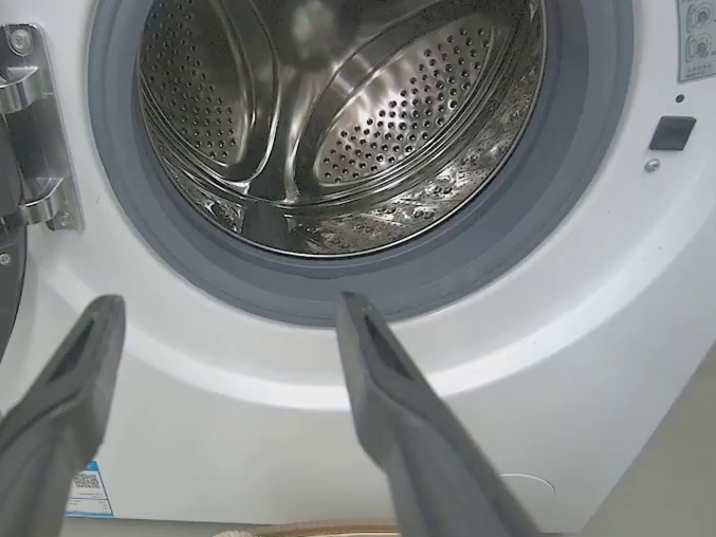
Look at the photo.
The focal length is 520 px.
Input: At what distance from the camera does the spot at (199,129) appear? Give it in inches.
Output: ~27.6 inches
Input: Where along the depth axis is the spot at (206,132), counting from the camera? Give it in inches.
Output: ~28.0 inches
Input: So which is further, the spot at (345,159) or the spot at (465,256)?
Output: the spot at (345,159)
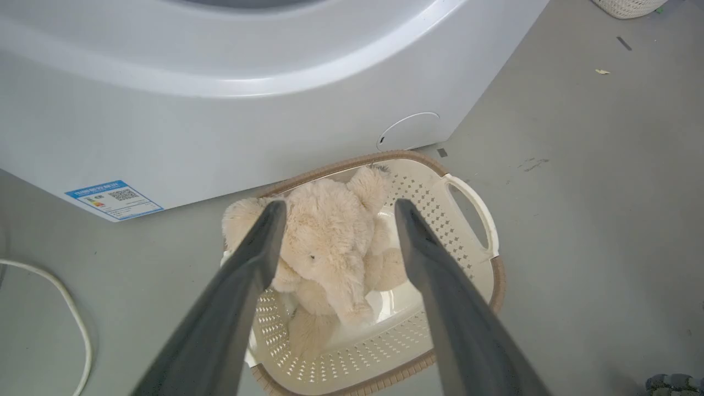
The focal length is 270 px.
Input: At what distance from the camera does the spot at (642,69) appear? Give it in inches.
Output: ~29.4 inches
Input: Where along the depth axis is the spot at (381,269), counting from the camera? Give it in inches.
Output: ~16.5 inches
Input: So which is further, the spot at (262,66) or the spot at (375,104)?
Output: the spot at (375,104)
